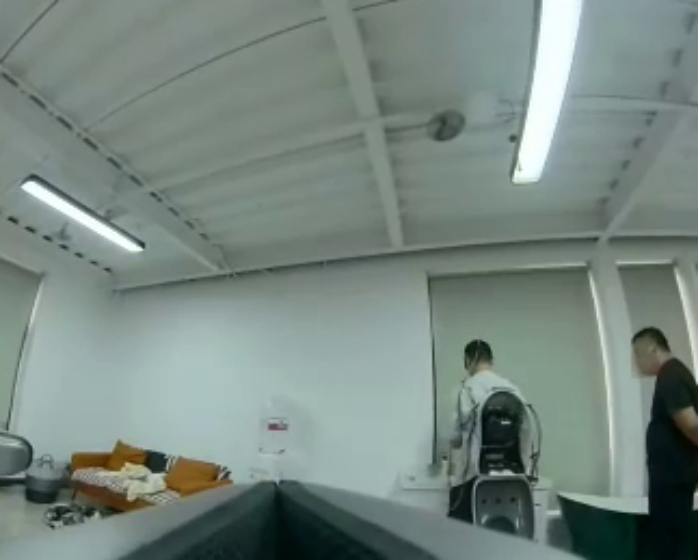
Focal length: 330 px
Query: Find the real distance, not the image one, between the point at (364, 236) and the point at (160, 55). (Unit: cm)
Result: 209.6 centimetres
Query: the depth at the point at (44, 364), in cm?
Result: 262.2 centimetres
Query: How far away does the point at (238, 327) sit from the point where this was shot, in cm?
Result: 310.8 centimetres
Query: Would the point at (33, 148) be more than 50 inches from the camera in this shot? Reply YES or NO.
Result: YES
